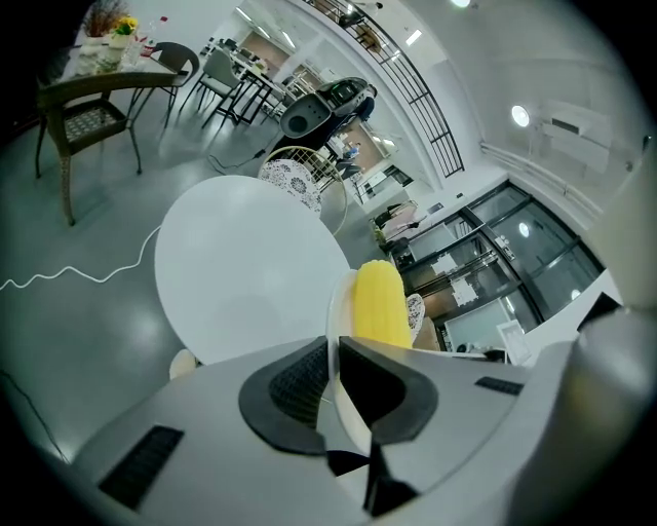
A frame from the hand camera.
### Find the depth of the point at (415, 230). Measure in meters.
4.145

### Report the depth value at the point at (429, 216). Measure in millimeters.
3968

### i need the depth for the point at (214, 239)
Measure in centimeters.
21.7

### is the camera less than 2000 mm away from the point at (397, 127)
no

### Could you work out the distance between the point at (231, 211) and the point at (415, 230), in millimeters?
4776

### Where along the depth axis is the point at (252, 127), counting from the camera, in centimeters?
182.7

